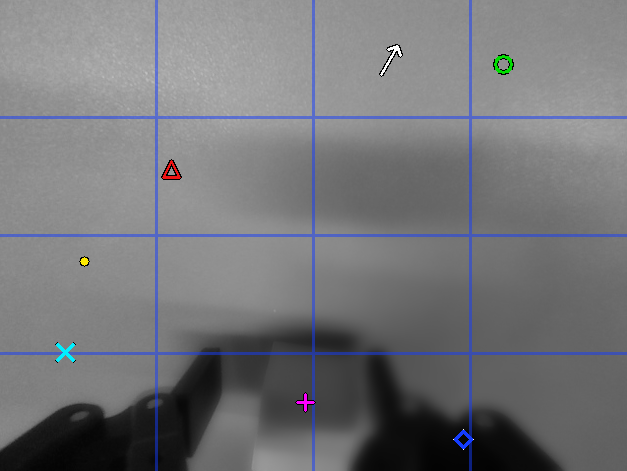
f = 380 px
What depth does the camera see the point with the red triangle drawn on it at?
5.6in

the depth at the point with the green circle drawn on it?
5.1in

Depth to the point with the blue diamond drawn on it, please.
4.0in

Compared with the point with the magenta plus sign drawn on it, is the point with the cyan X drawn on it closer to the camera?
no

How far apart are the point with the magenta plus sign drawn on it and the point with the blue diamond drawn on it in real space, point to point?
1.9in

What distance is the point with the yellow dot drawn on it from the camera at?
6.1in

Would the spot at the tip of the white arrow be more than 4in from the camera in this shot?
yes

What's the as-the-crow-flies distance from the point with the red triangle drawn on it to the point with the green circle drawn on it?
4.9in

